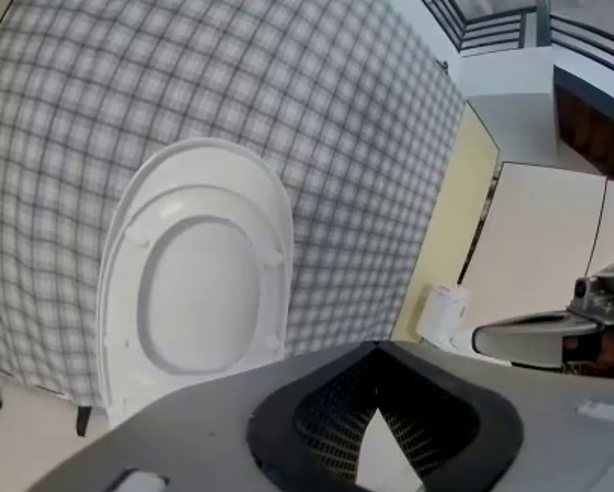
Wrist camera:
the lid seen at [196, 287] camera range: 46.1cm
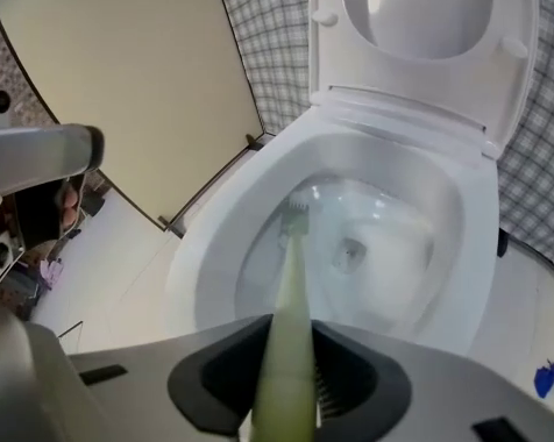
the toilet bowl seen at [205, 246] camera range: 19.7cm
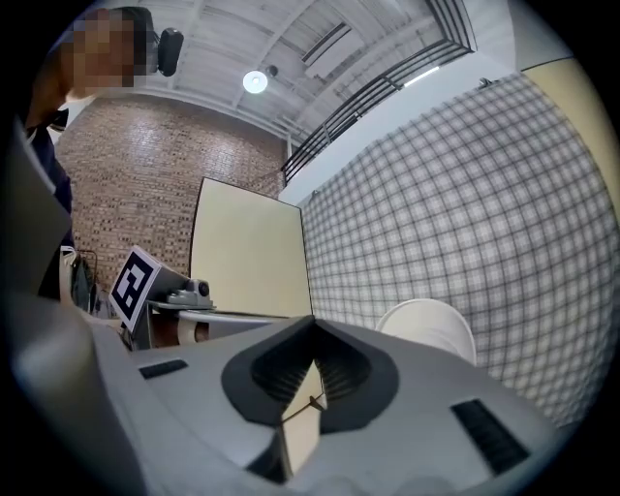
pixel [261, 270] camera range: 97.4cm
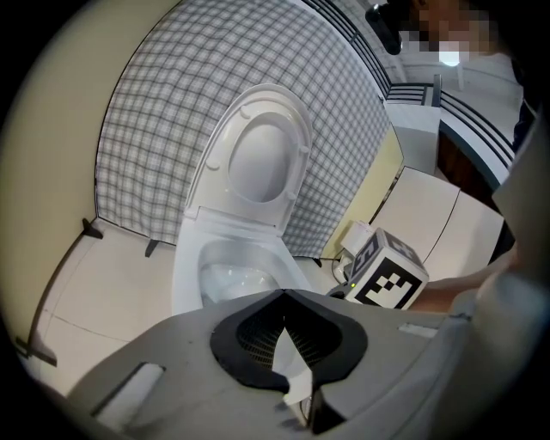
the toilet bowl seen at [191, 257] camera range: 25.1cm
